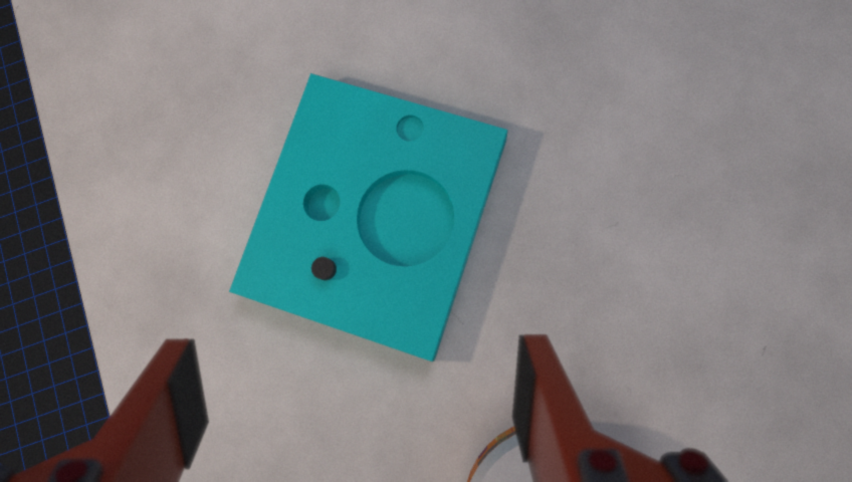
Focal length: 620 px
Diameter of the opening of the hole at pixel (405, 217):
5.0 centimeters
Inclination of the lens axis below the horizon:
80°
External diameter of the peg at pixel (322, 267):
1.1 centimeters
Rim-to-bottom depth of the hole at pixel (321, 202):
1.0 centimeters
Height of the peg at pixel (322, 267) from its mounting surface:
0.7 centimeters
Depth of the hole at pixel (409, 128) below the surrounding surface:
0.3 centimeters
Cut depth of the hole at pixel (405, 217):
0.8 centimeters
